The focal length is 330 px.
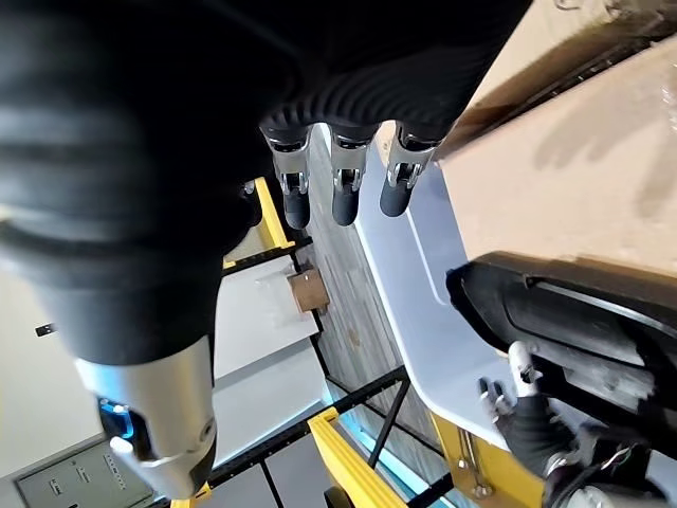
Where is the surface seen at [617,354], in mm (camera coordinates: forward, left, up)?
(212, -187, -53)

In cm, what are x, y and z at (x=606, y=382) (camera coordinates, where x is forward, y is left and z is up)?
(22.4, -19.1, -7.6)

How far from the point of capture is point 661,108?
0.172 m

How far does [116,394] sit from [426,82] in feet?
0.290

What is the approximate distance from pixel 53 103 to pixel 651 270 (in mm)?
277

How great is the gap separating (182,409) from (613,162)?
25.5 cm

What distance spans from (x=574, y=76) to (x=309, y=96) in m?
0.238

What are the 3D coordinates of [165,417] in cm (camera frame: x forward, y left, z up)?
(6.9, 3.2, -3.0)

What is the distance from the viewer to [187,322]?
63 mm

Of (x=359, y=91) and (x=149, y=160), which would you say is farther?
(x=359, y=91)

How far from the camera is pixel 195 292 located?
0.062m

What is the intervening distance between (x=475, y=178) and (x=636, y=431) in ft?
0.666

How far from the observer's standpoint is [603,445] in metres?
0.202

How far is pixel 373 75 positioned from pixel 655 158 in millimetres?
208

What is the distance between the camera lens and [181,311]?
0.201 ft

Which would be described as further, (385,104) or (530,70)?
(530,70)

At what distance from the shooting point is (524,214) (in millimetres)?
252

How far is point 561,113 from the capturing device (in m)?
0.211

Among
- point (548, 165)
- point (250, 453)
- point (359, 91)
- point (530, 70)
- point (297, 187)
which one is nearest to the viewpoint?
point (359, 91)

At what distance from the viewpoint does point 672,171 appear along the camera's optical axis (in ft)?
0.579

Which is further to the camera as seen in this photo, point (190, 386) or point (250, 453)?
point (250, 453)

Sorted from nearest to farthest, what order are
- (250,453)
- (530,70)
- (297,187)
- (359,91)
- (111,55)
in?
1. (111,55)
2. (359,91)
3. (297,187)
4. (530,70)
5. (250,453)

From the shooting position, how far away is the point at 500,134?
0.248 metres
